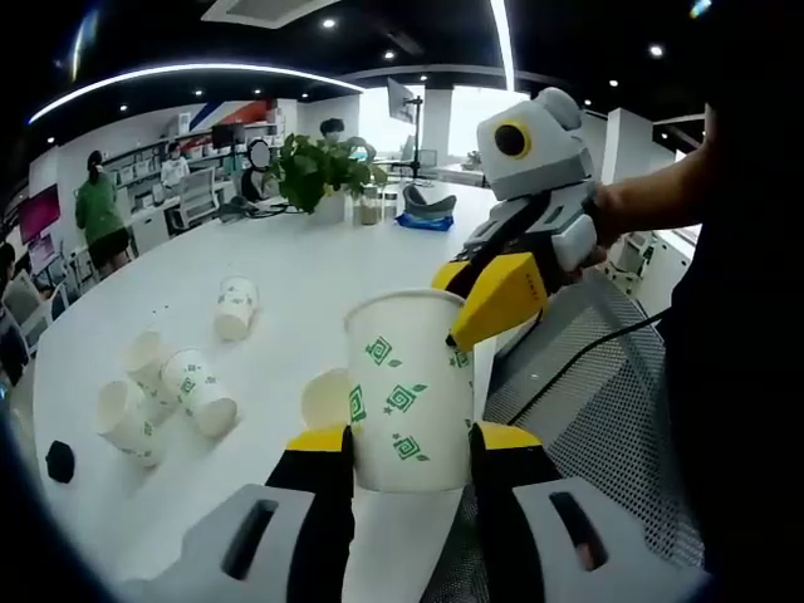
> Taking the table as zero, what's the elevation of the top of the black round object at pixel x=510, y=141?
26.7 centimetres.
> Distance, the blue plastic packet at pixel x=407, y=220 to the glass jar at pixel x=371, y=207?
12.6 centimetres.
